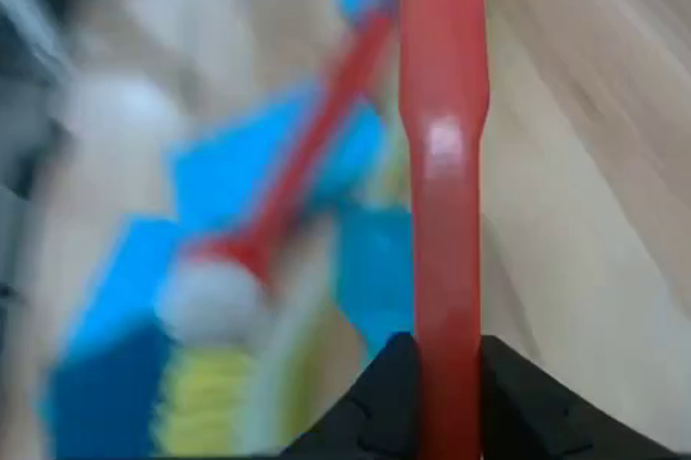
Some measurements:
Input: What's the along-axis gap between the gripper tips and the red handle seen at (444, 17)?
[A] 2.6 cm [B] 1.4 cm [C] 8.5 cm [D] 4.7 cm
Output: [B]
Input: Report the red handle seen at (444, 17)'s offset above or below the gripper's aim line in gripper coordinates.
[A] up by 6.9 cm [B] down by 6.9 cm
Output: [A]
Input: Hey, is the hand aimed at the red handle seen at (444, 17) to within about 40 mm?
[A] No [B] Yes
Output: [A]
